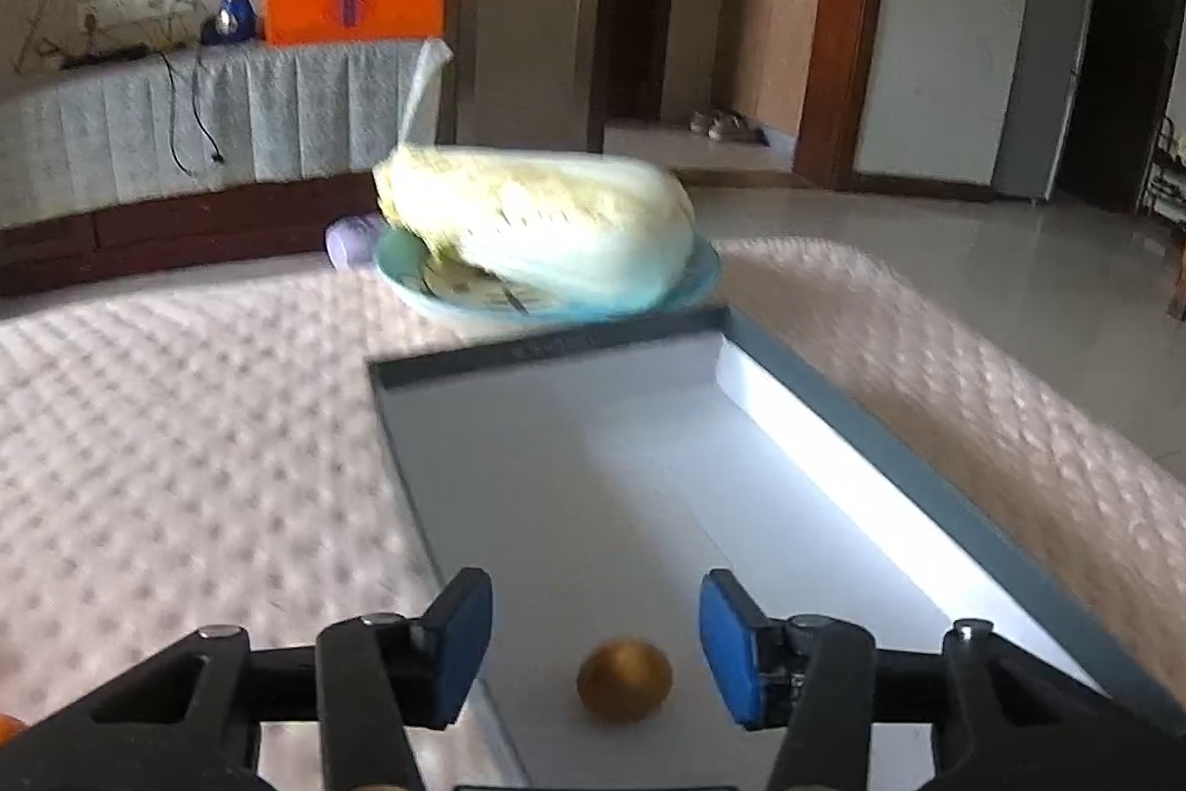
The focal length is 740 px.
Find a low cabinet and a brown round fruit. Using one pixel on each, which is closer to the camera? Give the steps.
Low cabinet: pixel (188, 133), depth ~ 136.5 cm
Brown round fruit: pixel (624, 679), depth ~ 19.4 cm
Comparison: 19.4 < 136.5
Answer: brown round fruit
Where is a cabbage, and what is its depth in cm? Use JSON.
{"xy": [541, 220], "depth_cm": 38.5}
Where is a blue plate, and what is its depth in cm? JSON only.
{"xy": [698, 279], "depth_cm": 41.1}
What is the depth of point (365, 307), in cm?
40.9
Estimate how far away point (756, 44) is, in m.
2.998
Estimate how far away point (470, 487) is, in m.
0.283
